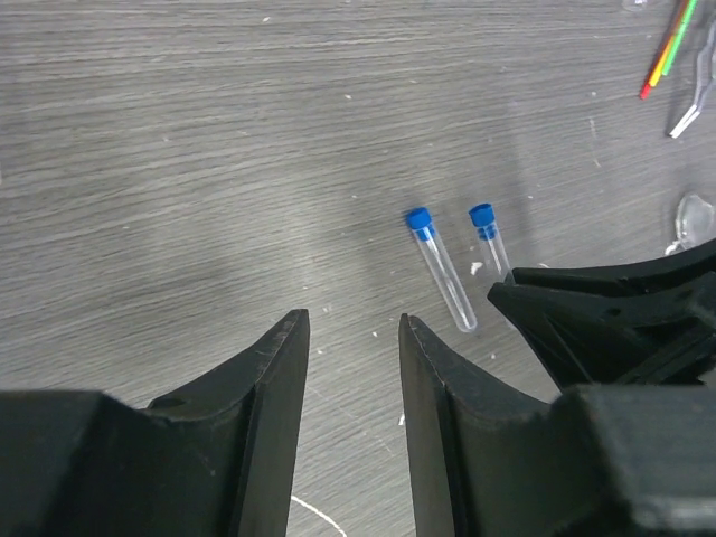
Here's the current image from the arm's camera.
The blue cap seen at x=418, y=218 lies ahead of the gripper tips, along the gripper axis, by 9.8 centimeters.
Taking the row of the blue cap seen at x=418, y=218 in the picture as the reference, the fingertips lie below it.
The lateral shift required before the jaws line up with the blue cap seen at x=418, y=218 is 3.6 centimeters right.
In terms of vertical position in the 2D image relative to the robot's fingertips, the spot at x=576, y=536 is further down.
